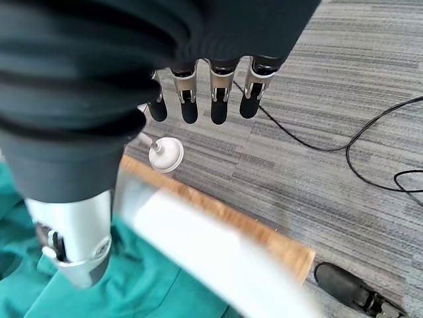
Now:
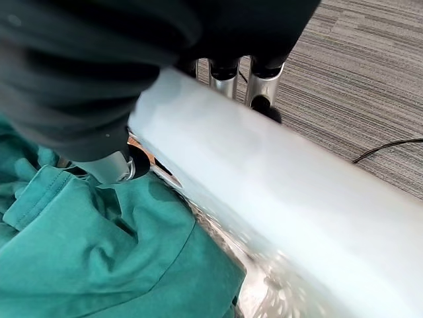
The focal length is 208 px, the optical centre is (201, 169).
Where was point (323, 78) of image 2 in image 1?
[308, 60]
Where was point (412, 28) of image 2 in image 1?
out of view
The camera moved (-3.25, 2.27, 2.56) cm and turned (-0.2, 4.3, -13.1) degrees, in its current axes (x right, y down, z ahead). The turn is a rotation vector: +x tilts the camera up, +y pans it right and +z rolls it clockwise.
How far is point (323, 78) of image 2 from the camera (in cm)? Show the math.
Match in image 1: (308, 60)
Lens distortion: small
Without the rotation = (308, 60) rotated by (0.2, -4.3, 13.1) degrees = (310, 88)
Shift in x = 310 − 323 = -13 px
Pixels from centre = 310 − 201 = 109 px
Depth = (focal length × move right − pixels from centre × move ahead) / shift = (208 × (-3.25) − 109 × 2.56) / (-13) = (-676 − 279.04) / (-13) = -955.04 / (-13) = 73.5 cm
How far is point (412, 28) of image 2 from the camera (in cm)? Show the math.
Match in image 1: out of view, so can't triangulate
Depth by eye ≈ 68.1 cm
